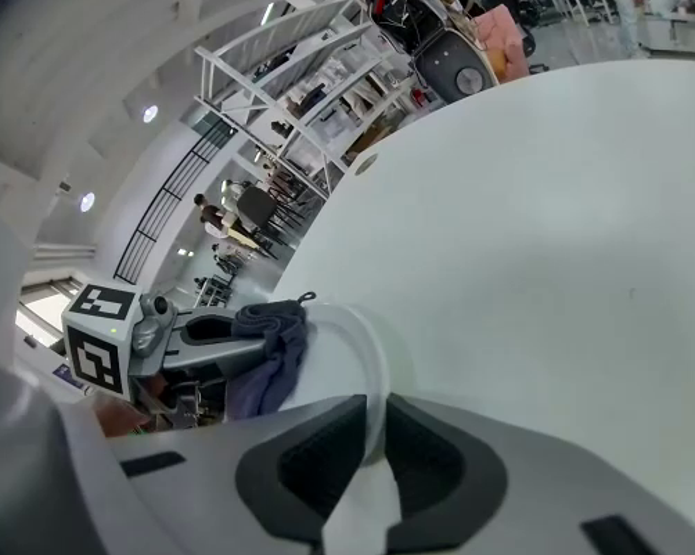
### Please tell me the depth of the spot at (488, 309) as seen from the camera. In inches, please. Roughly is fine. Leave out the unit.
4

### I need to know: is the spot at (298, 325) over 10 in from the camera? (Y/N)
N

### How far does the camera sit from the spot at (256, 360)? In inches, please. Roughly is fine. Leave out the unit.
7

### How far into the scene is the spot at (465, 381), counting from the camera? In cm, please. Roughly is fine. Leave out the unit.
9

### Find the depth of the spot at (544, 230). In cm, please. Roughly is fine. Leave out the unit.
10

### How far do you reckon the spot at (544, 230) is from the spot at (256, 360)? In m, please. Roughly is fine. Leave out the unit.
0.25

